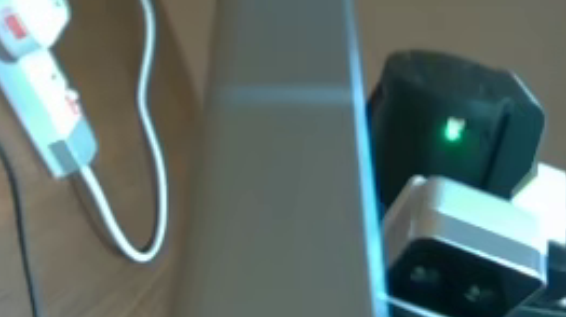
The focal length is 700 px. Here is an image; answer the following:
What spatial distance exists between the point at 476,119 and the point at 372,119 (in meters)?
0.04

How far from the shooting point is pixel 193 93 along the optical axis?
963 millimetres

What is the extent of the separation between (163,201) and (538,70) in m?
0.52

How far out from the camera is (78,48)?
65.7 cm

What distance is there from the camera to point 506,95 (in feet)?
0.94

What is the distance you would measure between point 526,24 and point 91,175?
0.61 m

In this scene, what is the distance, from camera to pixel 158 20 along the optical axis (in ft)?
3.01

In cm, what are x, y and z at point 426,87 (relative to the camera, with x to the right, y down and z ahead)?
(5.7, -2.9, 27.8)

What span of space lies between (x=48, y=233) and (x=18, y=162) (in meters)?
0.06

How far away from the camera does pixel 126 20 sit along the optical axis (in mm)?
804

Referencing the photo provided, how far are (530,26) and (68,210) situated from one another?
2.109 ft

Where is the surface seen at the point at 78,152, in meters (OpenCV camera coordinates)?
(-0.158, -0.005, 0.541)

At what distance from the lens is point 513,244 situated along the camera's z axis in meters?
0.20

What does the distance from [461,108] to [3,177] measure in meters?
0.33

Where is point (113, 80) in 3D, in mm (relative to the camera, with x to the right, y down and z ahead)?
(-174, -80, 713)

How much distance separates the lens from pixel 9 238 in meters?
0.47

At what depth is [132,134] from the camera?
71.7cm

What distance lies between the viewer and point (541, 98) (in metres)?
0.93
